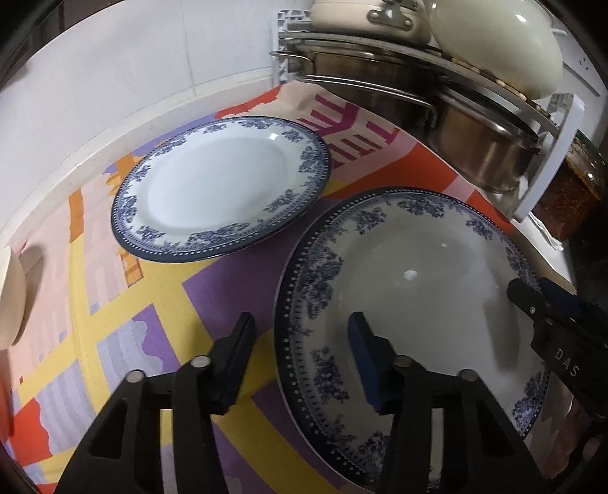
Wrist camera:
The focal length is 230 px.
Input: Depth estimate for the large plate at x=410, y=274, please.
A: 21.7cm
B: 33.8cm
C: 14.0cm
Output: C
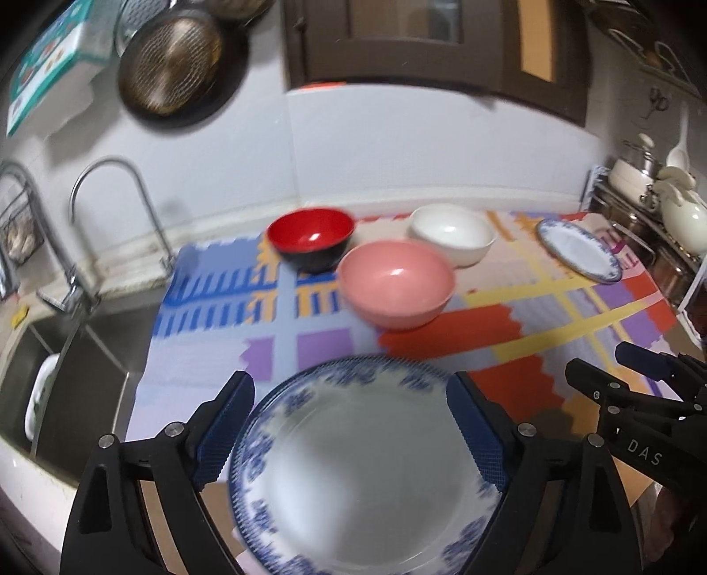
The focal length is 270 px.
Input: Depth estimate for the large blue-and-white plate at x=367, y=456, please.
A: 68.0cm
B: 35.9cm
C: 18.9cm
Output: C
